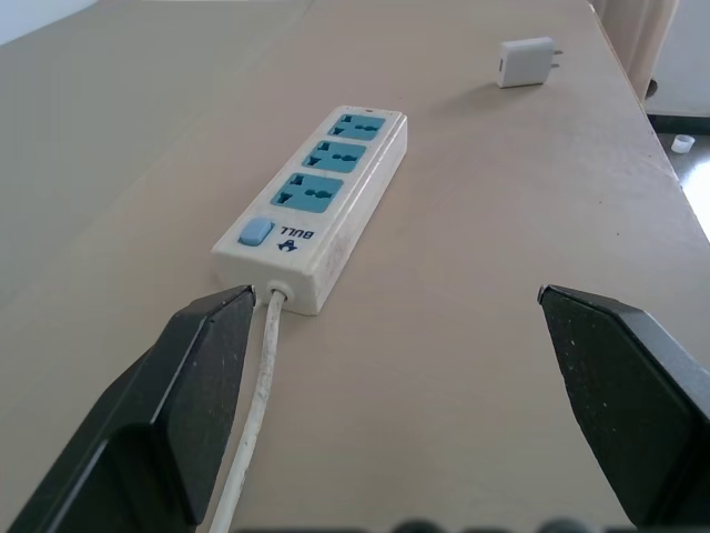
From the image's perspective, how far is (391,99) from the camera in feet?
1.308

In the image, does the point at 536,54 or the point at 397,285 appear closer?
the point at 397,285

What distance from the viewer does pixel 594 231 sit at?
10.47 inches

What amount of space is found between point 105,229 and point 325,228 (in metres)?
0.163

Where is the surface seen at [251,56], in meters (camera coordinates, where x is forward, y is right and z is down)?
(0.498, -0.119, -0.243)

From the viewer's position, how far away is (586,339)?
0.276 feet

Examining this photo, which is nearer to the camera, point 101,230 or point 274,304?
point 274,304

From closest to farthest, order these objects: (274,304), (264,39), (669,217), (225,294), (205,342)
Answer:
(205,342) → (225,294) → (274,304) → (669,217) → (264,39)

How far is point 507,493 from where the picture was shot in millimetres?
159

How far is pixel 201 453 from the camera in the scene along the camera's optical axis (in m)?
0.070

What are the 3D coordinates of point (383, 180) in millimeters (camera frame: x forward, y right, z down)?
(286, 18, -57)

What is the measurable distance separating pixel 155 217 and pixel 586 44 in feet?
1.570

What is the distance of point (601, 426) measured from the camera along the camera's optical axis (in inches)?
3.11

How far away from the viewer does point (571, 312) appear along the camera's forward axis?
89mm

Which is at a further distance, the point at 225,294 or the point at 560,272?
the point at 560,272

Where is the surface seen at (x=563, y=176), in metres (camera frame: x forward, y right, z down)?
(0.307, 0.146, -0.065)

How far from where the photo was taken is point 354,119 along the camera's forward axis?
301 mm

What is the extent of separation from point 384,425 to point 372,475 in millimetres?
21

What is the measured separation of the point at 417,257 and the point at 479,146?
134 mm

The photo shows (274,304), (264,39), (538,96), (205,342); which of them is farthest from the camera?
(264,39)

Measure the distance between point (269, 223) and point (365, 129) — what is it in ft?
0.360

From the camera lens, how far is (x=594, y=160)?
0.319 m

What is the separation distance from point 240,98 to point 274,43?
0.492ft
